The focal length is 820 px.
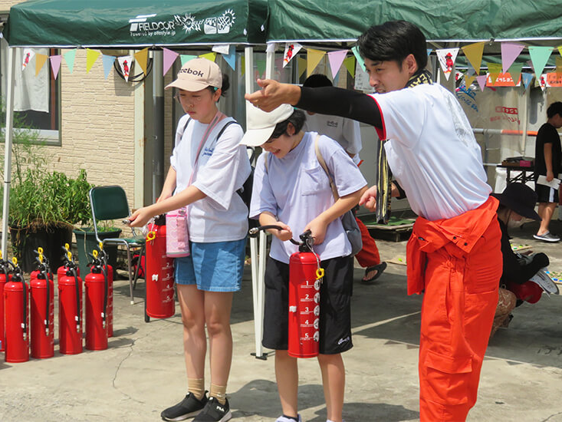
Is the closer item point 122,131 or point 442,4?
point 442,4

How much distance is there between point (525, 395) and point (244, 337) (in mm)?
2217

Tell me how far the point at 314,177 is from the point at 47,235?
5.34 meters

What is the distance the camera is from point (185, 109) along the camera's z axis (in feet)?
14.6

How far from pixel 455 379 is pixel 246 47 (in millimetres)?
3352

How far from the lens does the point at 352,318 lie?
7133 millimetres

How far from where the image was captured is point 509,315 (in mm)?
6601

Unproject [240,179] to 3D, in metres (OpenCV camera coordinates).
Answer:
(-0.23, -0.18, 4.56)

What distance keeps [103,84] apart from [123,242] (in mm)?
2752

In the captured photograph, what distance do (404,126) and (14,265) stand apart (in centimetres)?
372

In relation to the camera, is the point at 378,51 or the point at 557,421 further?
the point at 557,421

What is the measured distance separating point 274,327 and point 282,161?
84cm

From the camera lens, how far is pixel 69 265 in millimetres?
5920

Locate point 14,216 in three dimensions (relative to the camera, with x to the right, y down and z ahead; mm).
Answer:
(-2828, 61, 8670)

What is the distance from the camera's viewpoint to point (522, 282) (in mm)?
6289

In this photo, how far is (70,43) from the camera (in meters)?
6.75

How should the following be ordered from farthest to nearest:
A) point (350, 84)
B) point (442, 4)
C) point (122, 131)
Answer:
point (350, 84)
point (122, 131)
point (442, 4)

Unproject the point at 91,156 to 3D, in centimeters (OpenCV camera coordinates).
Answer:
(-227, -66, 978)

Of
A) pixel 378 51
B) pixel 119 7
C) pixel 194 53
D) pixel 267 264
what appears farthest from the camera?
pixel 194 53

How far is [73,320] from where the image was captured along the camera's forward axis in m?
5.83

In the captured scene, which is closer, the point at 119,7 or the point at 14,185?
the point at 119,7

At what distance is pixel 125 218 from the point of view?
8404 millimetres

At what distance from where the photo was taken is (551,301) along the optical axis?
7.88 meters
